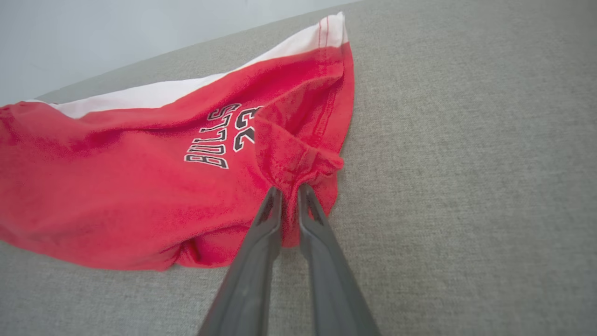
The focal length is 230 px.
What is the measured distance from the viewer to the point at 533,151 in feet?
0.354

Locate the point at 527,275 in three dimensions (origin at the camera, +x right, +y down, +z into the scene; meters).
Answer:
(0.090, 0.035, 0.086)

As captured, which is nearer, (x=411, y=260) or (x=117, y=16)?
(x=411, y=260)

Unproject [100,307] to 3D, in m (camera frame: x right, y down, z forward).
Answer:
(-0.116, 0.071, 0.127)

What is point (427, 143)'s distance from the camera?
0.125m

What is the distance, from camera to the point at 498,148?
114 millimetres

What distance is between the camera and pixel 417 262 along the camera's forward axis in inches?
3.86

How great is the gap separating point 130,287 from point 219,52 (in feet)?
0.823

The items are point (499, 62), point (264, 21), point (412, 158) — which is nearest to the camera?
point (412, 158)

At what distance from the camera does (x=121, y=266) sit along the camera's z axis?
131 mm

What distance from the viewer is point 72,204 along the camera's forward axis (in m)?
0.140

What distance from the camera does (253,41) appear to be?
0.253m

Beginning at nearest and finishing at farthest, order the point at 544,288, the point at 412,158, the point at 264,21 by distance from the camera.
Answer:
1. the point at 544,288
2. the point at 412,158
3. the point at 264,21

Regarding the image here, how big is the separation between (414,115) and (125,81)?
349 mm

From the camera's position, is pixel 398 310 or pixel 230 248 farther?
pixel 230 248

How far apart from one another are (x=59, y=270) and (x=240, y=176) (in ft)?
0.483

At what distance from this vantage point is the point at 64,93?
1.174 feet

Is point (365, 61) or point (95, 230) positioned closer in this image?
point (95, 230)

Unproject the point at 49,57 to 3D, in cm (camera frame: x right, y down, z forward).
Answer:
(-59.5, -30.5, 50.0)

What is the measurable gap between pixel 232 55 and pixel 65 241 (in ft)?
0.721

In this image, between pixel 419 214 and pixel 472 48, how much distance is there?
0.454 feet

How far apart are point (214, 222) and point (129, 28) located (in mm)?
562

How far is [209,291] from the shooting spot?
11.5 cm
